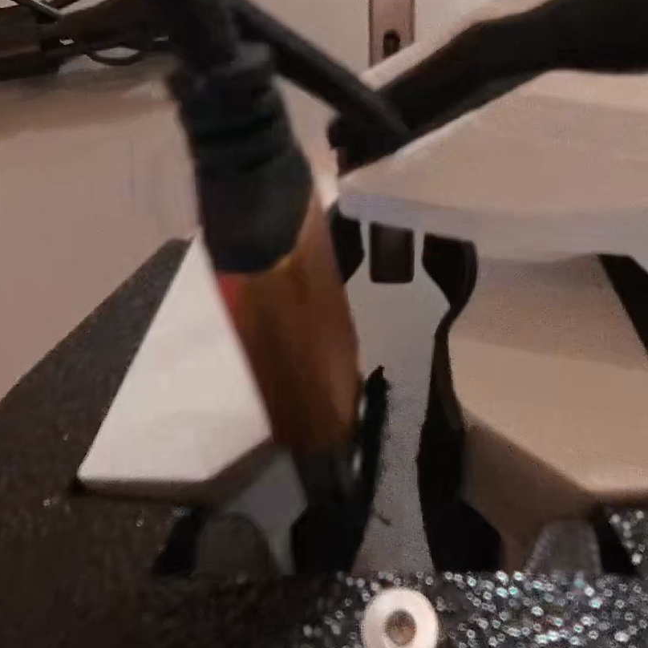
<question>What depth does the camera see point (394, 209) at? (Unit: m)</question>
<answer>0.077 m</answer>
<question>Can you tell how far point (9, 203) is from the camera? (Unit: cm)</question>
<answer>23.0 cm</answer>
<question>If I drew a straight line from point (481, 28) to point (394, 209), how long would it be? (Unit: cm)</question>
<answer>2.5 cm</answer>
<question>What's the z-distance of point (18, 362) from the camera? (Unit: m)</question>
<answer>0.202 m</answer>
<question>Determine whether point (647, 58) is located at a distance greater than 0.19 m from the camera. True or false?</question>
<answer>False</answer>
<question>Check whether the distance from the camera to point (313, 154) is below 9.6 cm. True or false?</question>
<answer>False</answer>
